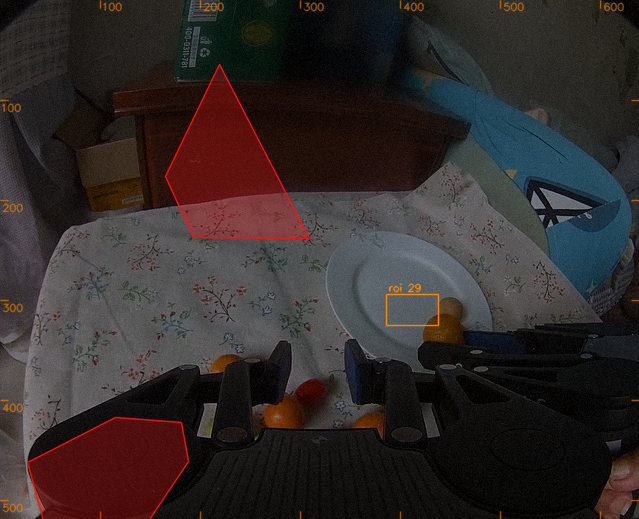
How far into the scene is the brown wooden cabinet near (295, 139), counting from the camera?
Its depth is about 0.351 m.
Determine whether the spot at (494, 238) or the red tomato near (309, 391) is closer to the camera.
The red tomato near (309, 391) is closer.
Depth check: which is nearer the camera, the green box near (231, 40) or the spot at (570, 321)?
The green box near (231, 40) sits closer.
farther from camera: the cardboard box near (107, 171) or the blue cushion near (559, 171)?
Probably the cardboard box.
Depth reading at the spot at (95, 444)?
0.045 m or so.
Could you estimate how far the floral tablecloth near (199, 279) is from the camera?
Depth: 0.292 m.
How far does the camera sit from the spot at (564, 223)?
Estimated at 0.273 m.
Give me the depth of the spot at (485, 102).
It's about 0.357 m away.
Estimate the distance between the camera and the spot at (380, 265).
Around 0.353 m.
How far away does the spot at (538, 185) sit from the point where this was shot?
Approximately 0.303 m.
